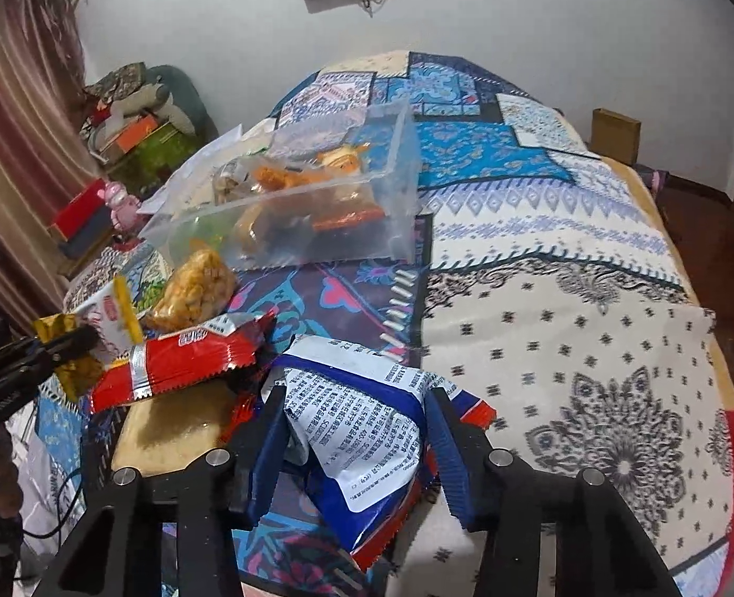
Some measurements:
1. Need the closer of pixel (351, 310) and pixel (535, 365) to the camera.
Pixel (535, 365)
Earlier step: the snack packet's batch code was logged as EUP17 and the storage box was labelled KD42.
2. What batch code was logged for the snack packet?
The batch code logged for the snack packet was EUP17.
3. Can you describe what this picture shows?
A black gripper holds a blue and white snack packet over a bed with a patchwork-patterned cover, with other packaged snacks and a clear plastic box nearby.
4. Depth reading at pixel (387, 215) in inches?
8.4in
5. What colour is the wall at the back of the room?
Pale grey or white
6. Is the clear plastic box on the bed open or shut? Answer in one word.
Open
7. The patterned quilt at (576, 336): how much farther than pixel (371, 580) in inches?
1.9in
